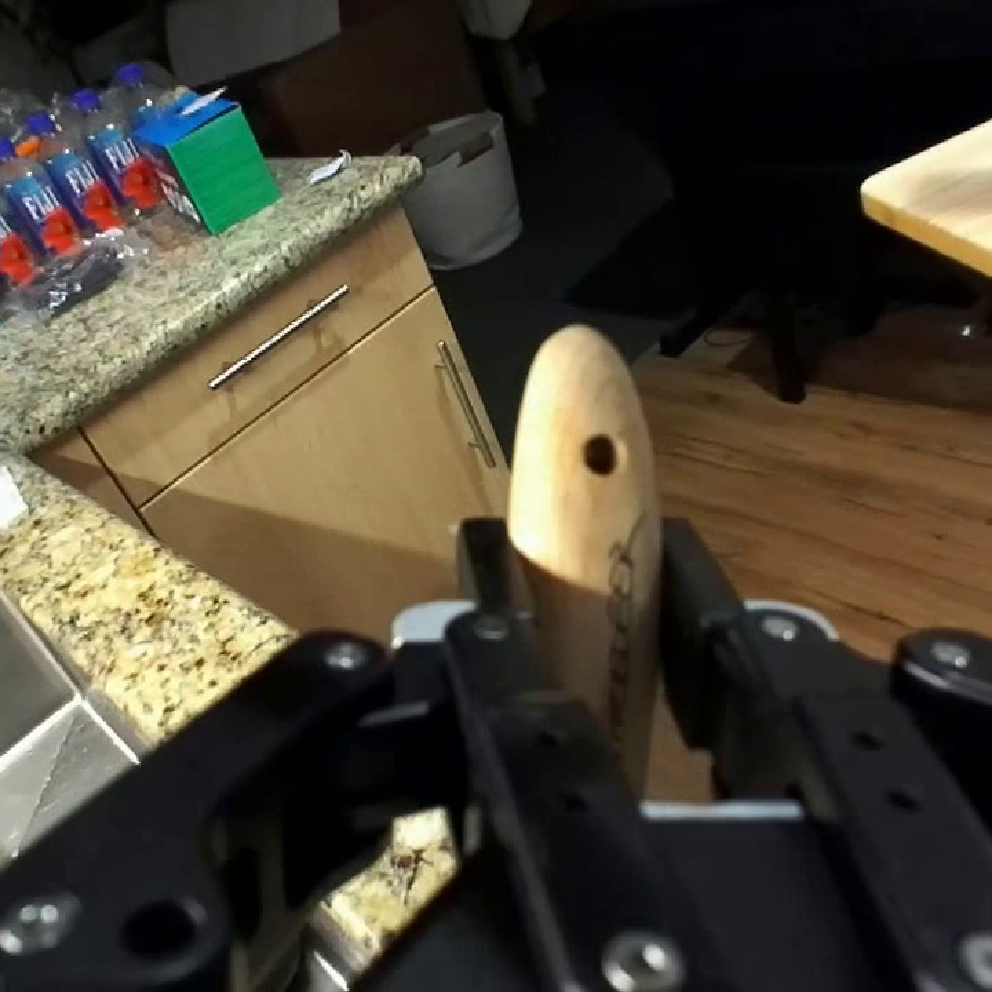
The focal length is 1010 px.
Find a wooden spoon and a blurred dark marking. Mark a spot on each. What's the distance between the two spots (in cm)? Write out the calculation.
Wooden spoon: at (582, 440), depth ≈ 15.0 cm
Blurred dark marking: at (626, 606), depth ≈ 15.1 cm
Gap in the image plane ≈ 2.6 cm
Depth gap = 15.1 − 15.0 = 0.1 cm
Distance = √(gap in the image plane² + depth gap²) = √(2.6² + 0.1²) = 2.6 cm
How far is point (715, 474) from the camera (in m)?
1.849
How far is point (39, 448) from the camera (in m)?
0.991
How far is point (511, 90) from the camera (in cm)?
346.1
